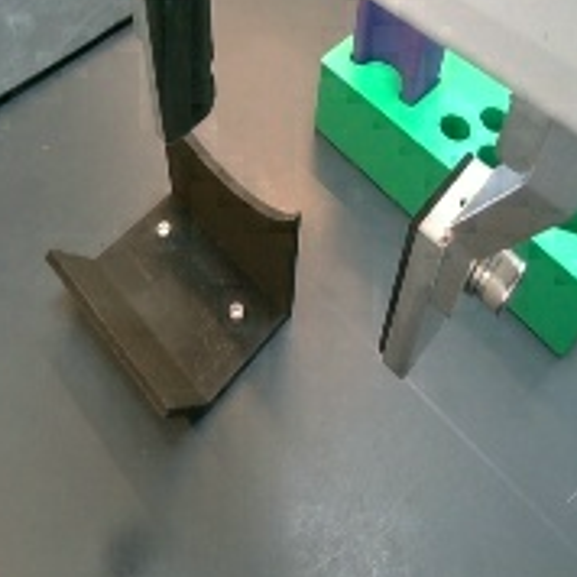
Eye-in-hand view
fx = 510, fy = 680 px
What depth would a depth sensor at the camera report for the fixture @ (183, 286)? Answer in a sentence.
In this image, the depth of the fixture @ (183, 286) is roughly 34.3 centimeters.
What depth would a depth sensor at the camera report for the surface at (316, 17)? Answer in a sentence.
In this image, the depth of the surface at (316, 17) is roughly 50.4 centimeters.
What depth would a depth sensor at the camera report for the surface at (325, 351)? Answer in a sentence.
In this image, the depth of the surface at (325, 351) is roughly 33.4 centimeters.
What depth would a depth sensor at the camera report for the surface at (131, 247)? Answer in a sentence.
In this image, the depth of the surface at (131, 247) is roughly 35.6 centimeters.
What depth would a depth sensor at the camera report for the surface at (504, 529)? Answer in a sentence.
In this image, the depth of the surface at (504, 529) is roughly 28.7 centimeters.
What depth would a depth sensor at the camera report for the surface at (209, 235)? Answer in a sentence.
In this image, the depth of the surface at (209, 235) is roughly 36.5 centimeters.
